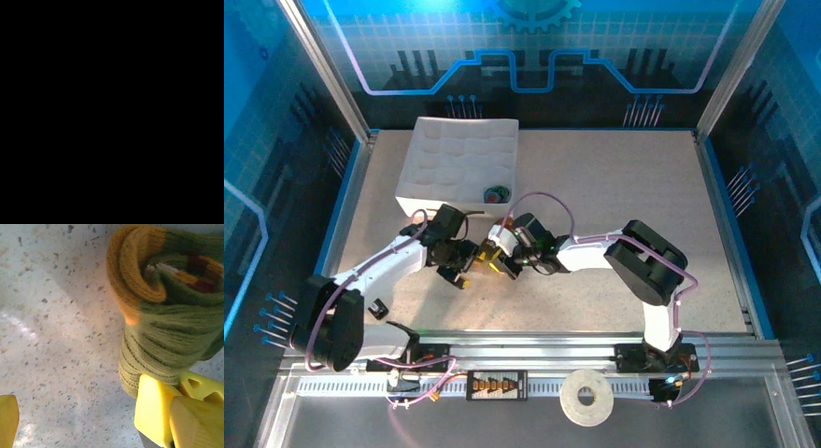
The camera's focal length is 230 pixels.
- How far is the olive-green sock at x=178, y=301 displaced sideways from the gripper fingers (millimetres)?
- Right 34 mm
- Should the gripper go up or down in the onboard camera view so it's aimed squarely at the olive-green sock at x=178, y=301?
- Up
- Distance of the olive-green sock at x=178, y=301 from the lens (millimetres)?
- 93 mm
